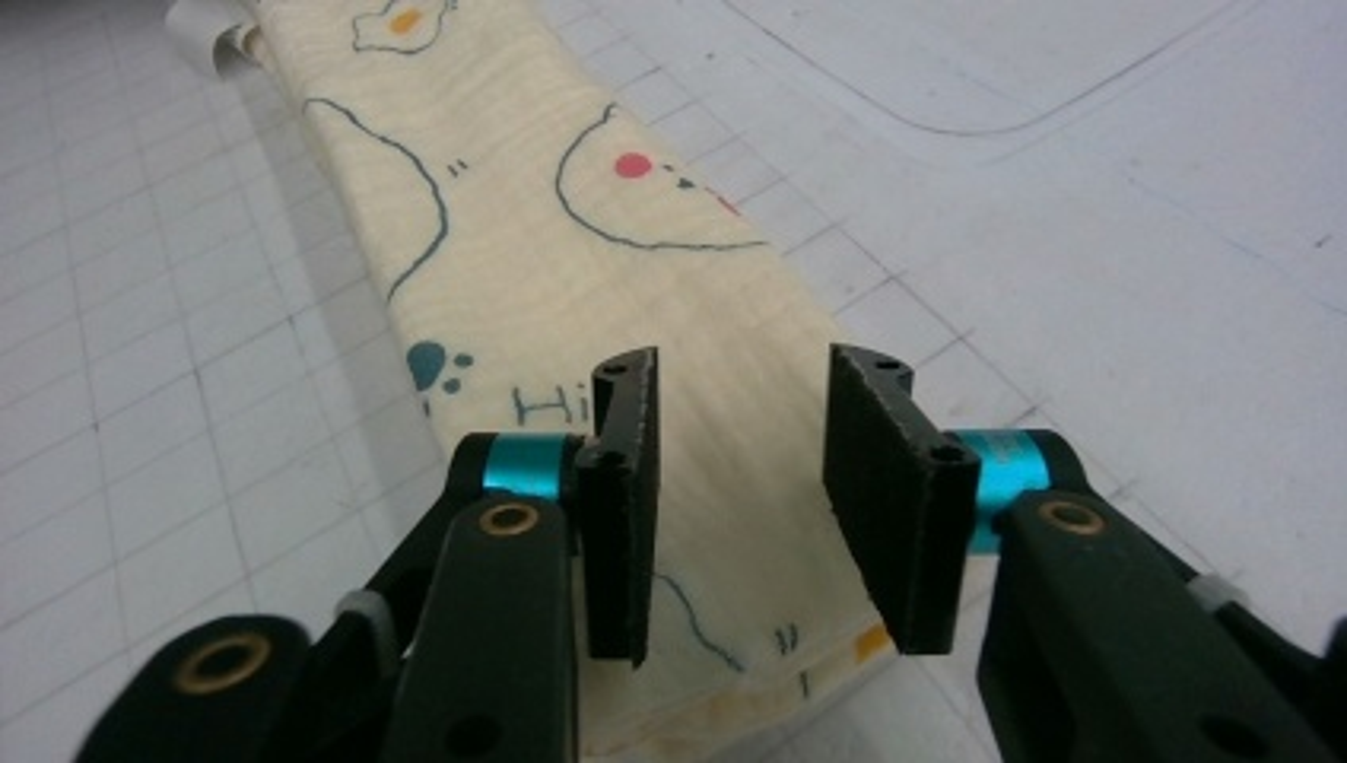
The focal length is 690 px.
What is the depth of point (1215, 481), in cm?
11.7
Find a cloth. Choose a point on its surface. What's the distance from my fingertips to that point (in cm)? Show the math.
Where the fingertips would meet: pixel (726, 433), depth ≈ 11.2 cm
Cloth: pixel (557, 249), depth ≈ 13.6 cm
Forward = object depth − fingertip depth = 13.6 − 11.2 = 2.4 cm
Right of the fingertips ≈ -3.1 cm
Down from the fingertips ≈ -3.5 cm
Total distance = √(forward² + right² + down²) = √(2.4² + (-3.1)² + (-3.5)²) = 5.3 cm
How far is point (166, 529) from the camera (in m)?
0.138
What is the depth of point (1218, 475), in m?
0.117
